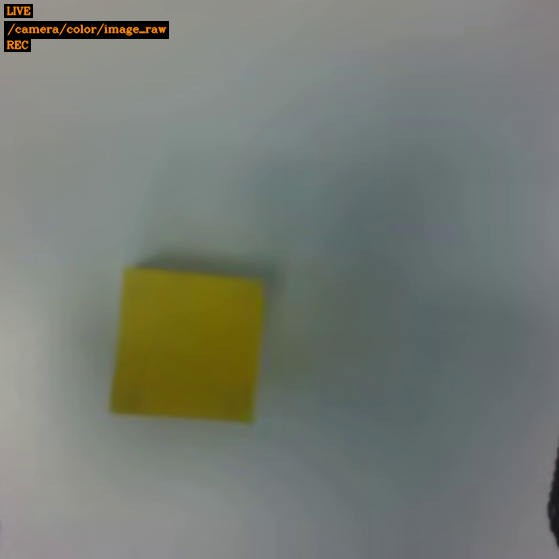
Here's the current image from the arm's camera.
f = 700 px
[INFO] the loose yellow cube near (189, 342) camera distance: 19 cm
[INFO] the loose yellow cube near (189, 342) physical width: 4 cm
